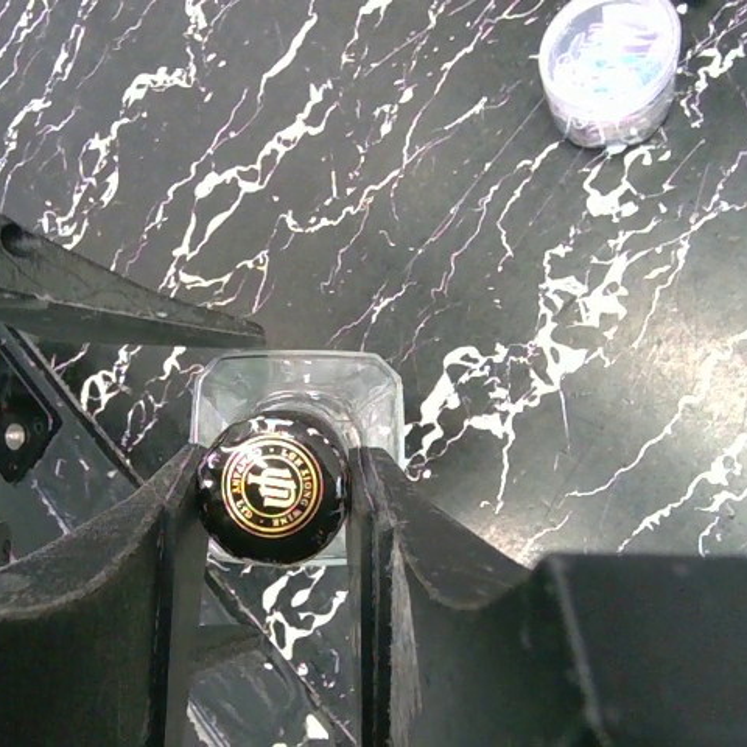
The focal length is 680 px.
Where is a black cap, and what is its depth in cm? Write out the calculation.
Pixel: (274, 467)
Edges: (273, 413), (273, 562)
Span in the image = 562 - 413 = 149 px
Actual span ≈ 2.8 cm
Distance from the camera = focal length * actual span / span in the image = 680 * 2.8 / 149 = 12.8 cm
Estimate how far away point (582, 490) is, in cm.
34.2
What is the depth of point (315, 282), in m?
0.420
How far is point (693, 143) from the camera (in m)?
0.331
